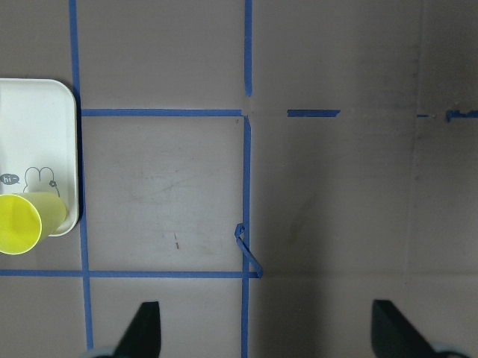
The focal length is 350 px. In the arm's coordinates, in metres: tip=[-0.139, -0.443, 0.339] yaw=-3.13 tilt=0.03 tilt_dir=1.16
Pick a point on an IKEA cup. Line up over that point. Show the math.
IKEA cup: at (28, 223)
Spot straight below the gripper: (252, 189)
Offset right in the picture ≈ -0.310 m
Offset up in the picture ≈ -0.041 m
Picture right, in the arm's axes = (cos(yaw), sin(yaw)) = (cos(-3.13), sin(-3.13)) = (-1.000, -0.012)
Picture up, in the arm's axes = (-sin(yaw), cos(yaw)) = (0.012, -1.000)
Move = offset right · picture right + offset up · picture up = -0.310 · (-1.000, -0.012) + (-0.041) · (0.012, -1.000) = (0.310, 0.045) m
New position = tip + move = (-0.139, -0.443) + (0.310, 0.045) = (0.171, -0.398) m
Distance to move = √(0.310² + 0.045²) = 0.313 m
Lined up before moving (within 0.02 m)? 0.313 ≥ 0.02, so no
